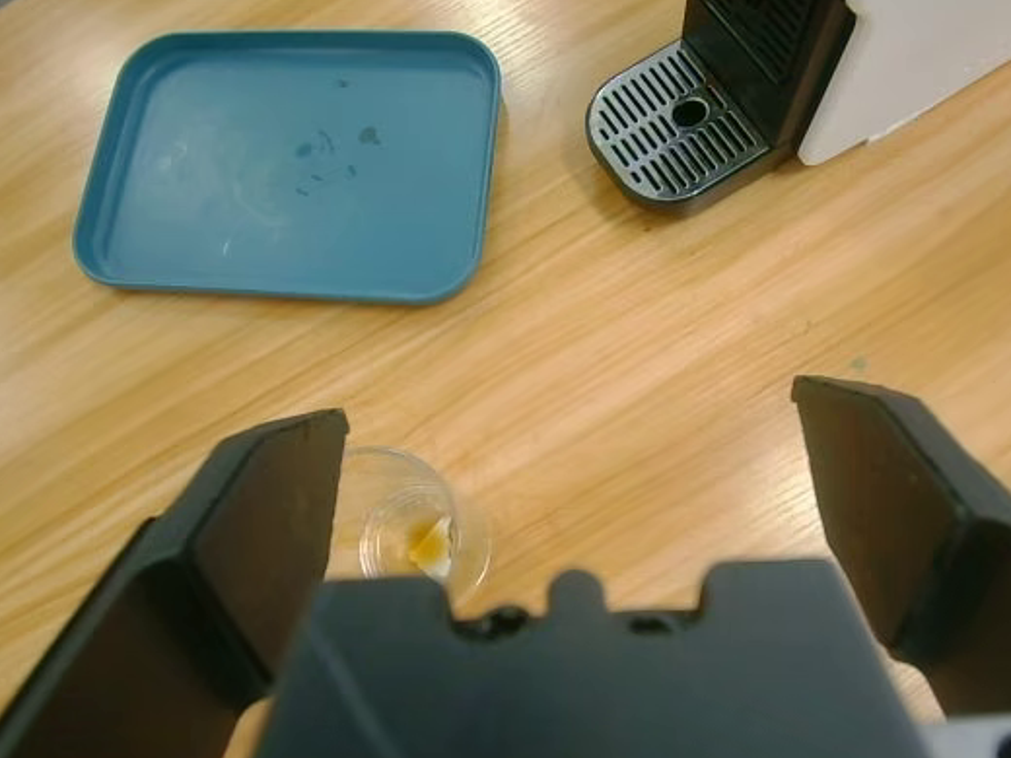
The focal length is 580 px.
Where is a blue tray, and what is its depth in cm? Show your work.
Pixel: (273, 162)
Edges: (98, 150), (490, 171)
Apparent size = √((490 − 98)² + (171 − 150)²) = 393 px
Real size ≈ 24.1 cm
Distance = focal length × real size / apparent size = 580 × 24.1 / 393 = 35.6 cm
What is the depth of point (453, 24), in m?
0.35
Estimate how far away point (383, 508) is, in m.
0.30
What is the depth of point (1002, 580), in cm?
7.1
